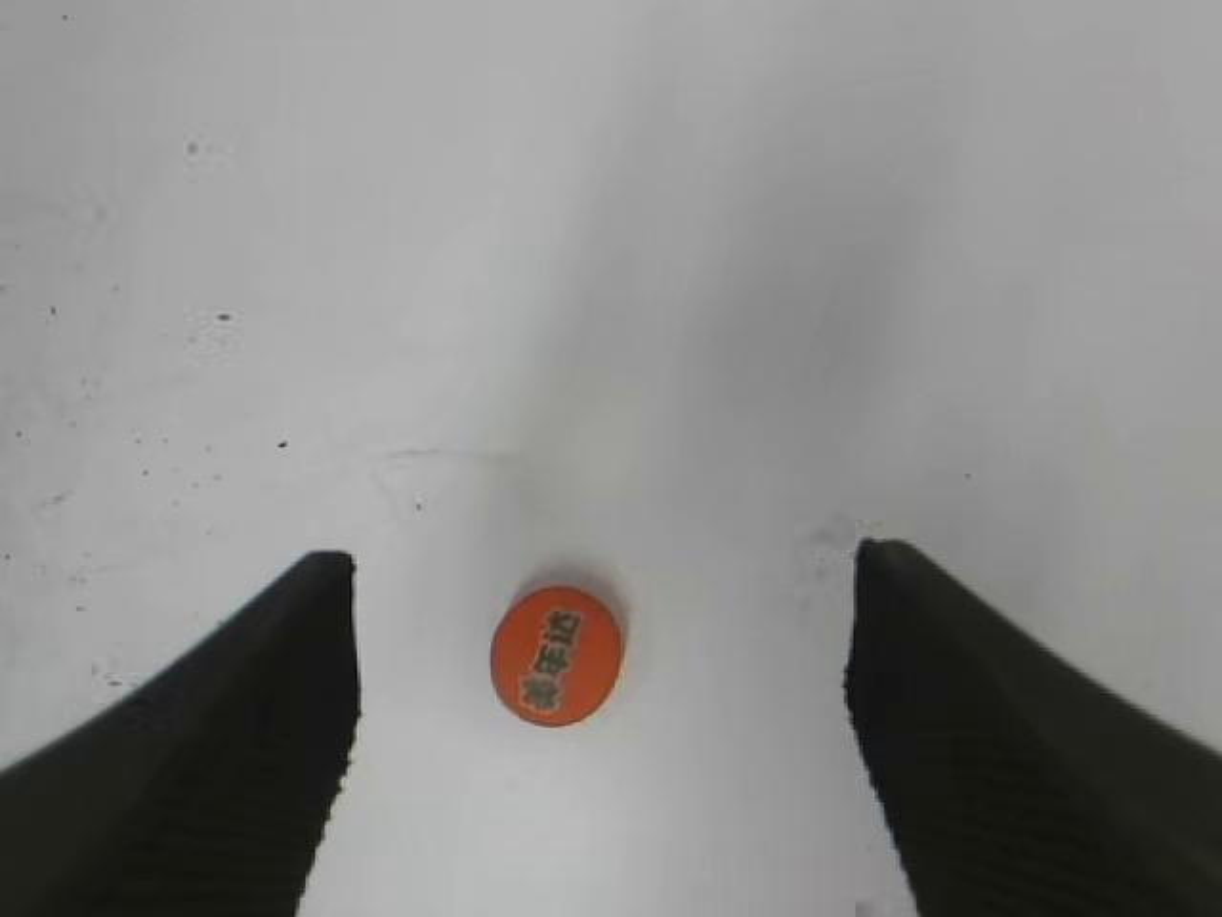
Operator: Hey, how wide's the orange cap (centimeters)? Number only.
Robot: 2.8
